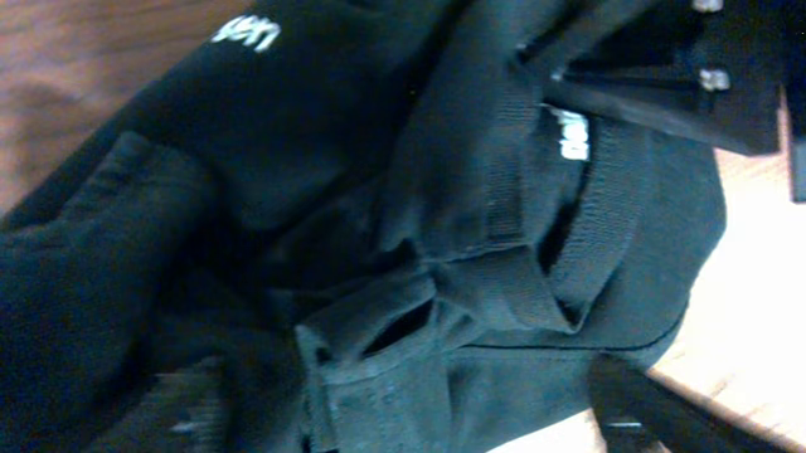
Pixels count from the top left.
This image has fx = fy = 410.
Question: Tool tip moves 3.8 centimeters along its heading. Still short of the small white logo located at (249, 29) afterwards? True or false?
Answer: True

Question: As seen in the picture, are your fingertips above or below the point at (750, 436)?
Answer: Above

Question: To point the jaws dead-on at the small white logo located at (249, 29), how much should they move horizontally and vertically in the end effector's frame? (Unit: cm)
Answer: 4.7 centimeters to the left and 7.2 centimeters up

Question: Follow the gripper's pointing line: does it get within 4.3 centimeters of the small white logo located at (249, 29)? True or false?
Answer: False

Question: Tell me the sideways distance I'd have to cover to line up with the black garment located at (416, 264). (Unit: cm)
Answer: 0.4 centimeters to the right

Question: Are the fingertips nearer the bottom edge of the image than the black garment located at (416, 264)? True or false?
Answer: True

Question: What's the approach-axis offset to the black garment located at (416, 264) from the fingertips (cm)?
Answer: 4.6 centimeters

